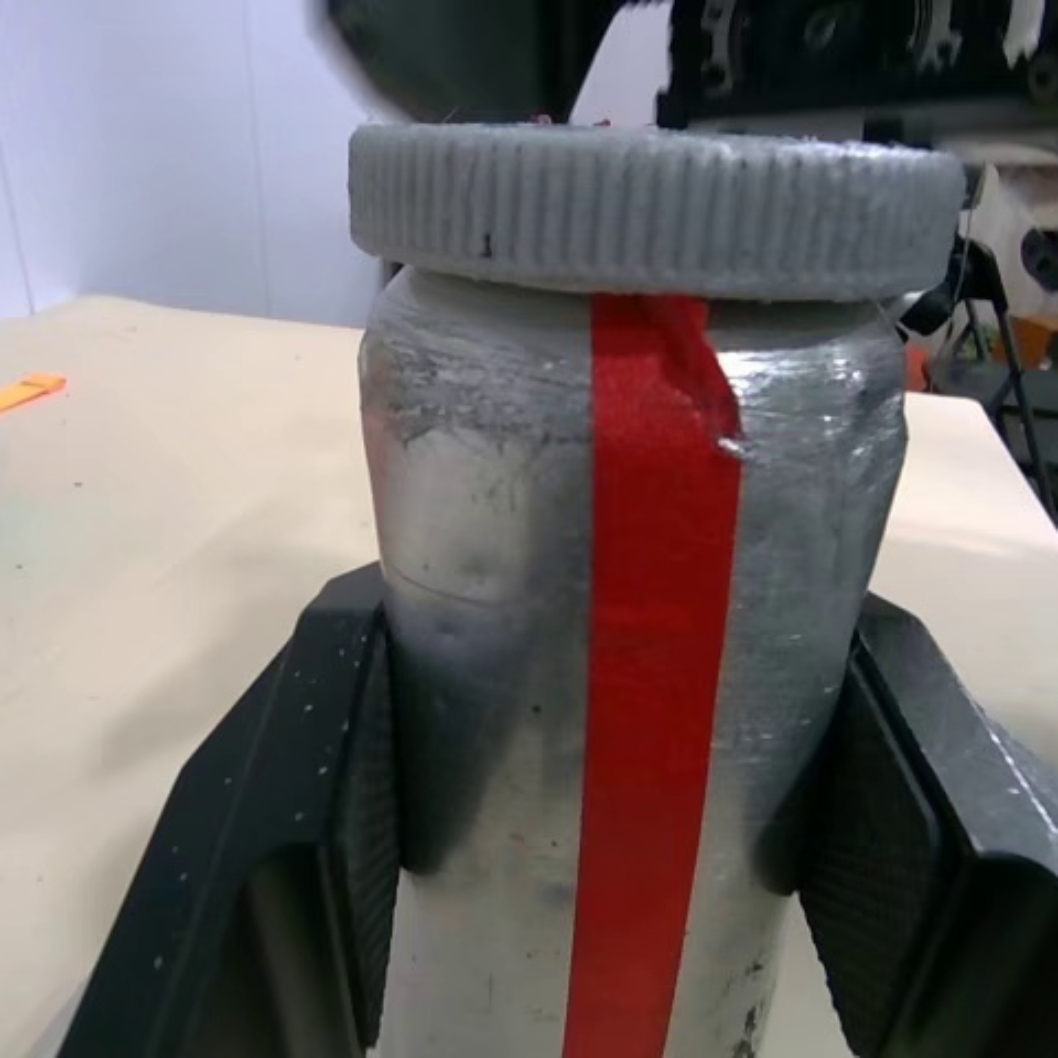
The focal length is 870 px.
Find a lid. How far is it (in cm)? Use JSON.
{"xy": [651, 208], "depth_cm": 5.7}
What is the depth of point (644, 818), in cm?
6.8
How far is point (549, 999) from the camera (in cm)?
7.6
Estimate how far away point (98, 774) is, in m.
0.260
